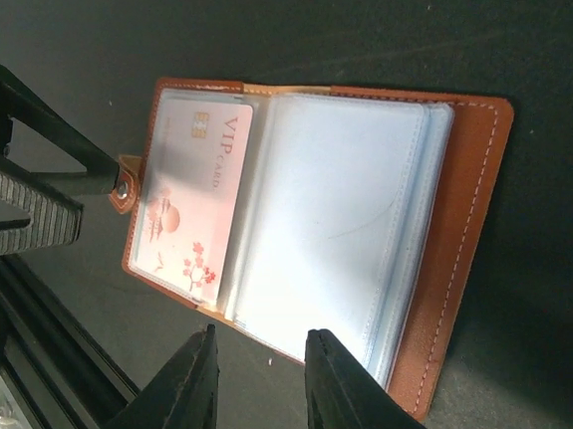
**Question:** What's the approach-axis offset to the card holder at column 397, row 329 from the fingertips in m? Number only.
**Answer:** 0.024

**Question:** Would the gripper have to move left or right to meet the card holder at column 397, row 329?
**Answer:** right

